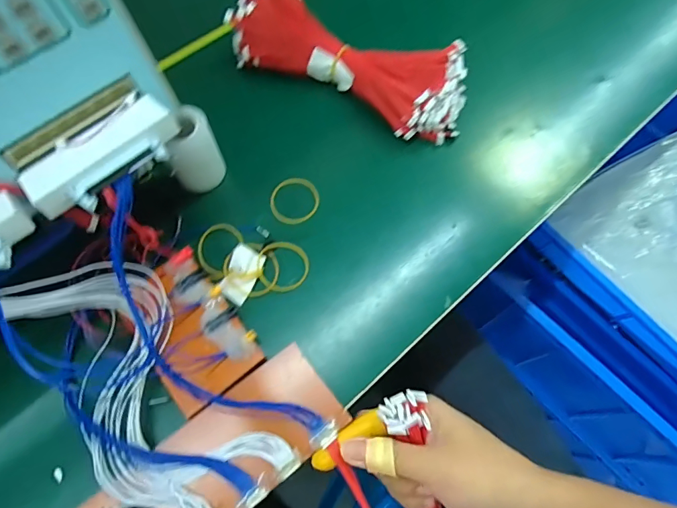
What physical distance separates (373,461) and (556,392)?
0.648 meters

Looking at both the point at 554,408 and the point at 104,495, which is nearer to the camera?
the point at 104,495

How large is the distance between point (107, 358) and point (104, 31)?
22.8cm

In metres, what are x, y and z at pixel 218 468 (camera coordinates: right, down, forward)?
(-0.083, 0.148, 0.291)

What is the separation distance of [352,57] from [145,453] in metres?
0.389

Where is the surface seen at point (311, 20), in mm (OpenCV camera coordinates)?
(-28, -244, 441)

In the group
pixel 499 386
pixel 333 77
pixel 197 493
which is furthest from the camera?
pixel 499 386

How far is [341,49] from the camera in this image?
423 millimetres

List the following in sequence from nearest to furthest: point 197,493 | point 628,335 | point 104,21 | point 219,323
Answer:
1. point 104,21
2. point 197,493
3. point 219,323
4. point 628,335

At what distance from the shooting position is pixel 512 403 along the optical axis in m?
0.514

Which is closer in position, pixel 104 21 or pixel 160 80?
pixel 104 21

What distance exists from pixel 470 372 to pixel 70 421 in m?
0.432

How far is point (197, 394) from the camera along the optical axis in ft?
0.932

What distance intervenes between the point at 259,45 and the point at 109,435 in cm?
37.9

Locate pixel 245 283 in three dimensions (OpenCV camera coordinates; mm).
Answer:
(-77, 25, 352)

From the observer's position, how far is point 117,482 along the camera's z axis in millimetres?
290

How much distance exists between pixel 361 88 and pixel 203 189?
0.183 metres

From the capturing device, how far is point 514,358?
0.808 metres

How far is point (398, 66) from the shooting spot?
0.413m

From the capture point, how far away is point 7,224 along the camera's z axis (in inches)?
9.89

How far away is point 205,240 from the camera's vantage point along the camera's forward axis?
377 mm

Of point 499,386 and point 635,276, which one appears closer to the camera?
point 499,386

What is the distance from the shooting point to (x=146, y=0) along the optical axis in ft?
2.105
